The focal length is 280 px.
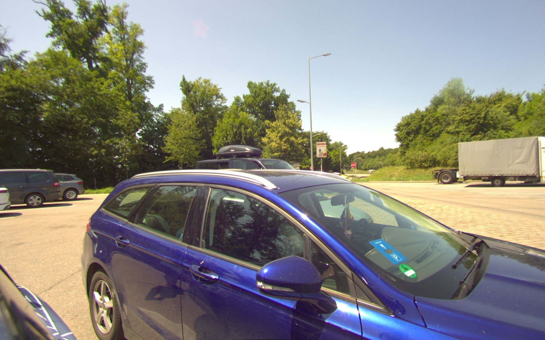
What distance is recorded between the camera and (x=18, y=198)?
12259 millimetres

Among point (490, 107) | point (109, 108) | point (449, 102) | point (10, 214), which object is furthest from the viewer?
point (449, 102)

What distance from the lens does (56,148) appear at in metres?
23.6

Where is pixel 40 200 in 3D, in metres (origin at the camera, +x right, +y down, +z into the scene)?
(-10.28, 1.38, 12.80)

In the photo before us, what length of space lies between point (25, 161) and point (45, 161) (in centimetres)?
456

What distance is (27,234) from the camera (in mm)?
6978

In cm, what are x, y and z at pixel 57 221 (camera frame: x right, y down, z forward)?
(-657, 161, 883)

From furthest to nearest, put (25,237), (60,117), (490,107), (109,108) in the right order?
1. (490,107)
2. (109,108)
3. (60,117)
4. (25,237)

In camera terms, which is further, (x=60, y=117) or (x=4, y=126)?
(x=60, y=117)

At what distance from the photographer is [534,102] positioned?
34.9 metres

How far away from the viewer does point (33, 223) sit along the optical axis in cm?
855

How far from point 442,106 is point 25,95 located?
2037 inches

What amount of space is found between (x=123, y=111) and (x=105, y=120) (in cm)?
220

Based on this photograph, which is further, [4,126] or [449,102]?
[449,102]

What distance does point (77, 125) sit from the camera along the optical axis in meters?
25.5

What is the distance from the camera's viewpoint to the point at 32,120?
2235 cm

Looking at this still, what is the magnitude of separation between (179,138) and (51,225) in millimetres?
26350

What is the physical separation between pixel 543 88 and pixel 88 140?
51653mm

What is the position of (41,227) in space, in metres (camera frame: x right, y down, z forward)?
(-6.39, 1.60, 7.96)

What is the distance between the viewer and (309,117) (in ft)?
88.9

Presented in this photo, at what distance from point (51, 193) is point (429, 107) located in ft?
211

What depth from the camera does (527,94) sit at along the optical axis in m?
36.8
